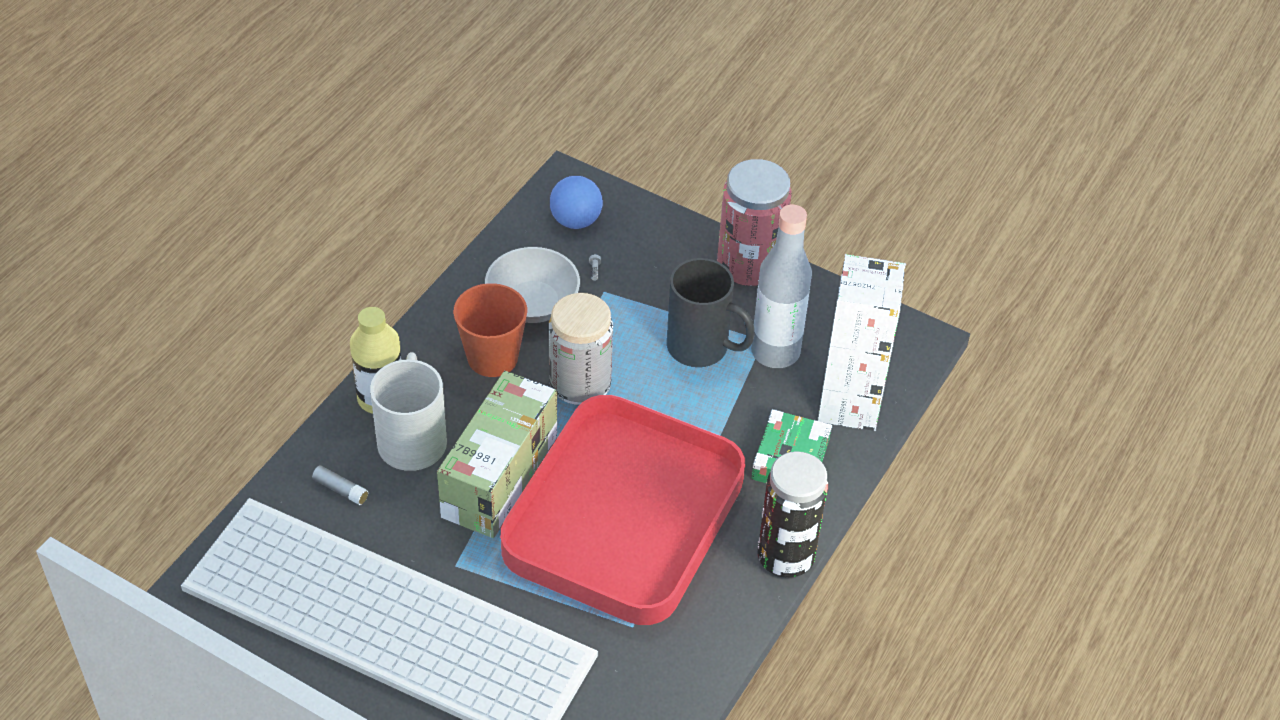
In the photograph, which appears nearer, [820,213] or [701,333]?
[701,333]

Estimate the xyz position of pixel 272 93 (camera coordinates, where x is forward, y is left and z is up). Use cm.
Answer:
(361.4, 70.8, 51.3)

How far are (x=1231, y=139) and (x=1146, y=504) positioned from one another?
36.50 inches

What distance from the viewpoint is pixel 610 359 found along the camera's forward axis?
2169 millimetres

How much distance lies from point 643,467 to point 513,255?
1.124ft

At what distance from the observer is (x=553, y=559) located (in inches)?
80.88

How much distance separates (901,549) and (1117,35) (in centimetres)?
138.4

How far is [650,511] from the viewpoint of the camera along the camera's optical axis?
2100 mm

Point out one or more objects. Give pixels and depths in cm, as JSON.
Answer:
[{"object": "bottle", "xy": [371, 351], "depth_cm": 210.4}, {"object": "keyboard", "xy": [388, 620], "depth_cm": 198.2}]

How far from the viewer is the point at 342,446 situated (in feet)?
7.055

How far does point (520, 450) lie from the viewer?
2053 millimetres

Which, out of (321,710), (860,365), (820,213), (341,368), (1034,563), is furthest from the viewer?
(820,213)

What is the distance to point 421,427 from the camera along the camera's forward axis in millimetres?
2077

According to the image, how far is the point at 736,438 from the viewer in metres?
2.175

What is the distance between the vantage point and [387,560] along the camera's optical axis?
6.675ft

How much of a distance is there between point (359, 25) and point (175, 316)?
2.693 feet

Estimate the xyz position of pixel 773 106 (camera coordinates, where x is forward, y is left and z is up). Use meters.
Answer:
(3.632, -0.258, 0.491)

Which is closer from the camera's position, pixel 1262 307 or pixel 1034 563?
pixel 1034 563
